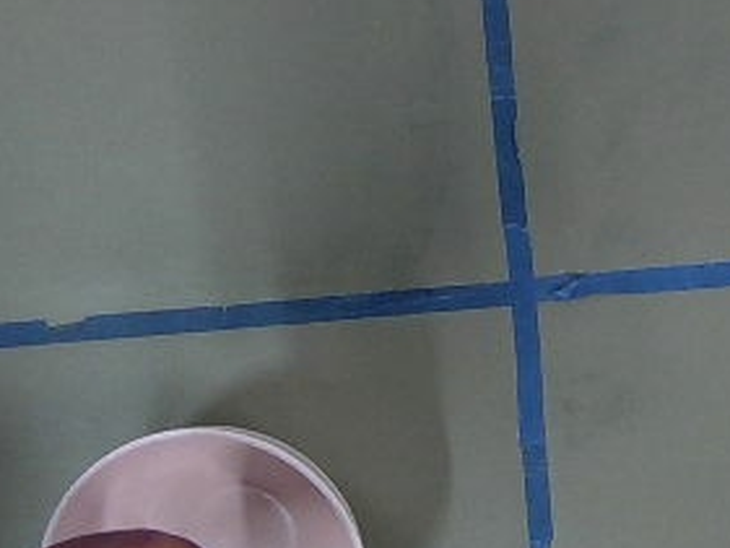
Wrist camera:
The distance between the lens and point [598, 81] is 18.2 inches.
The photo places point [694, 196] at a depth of 18.2 inches.
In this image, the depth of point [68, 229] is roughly 19.6 inches.
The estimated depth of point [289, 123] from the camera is 19.0 inches.
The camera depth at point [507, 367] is 18.8 inches.
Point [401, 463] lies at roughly 19.2 inches from the camera.
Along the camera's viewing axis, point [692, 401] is 18.4 inches out.
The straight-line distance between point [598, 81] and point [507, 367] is 4.7 inches.
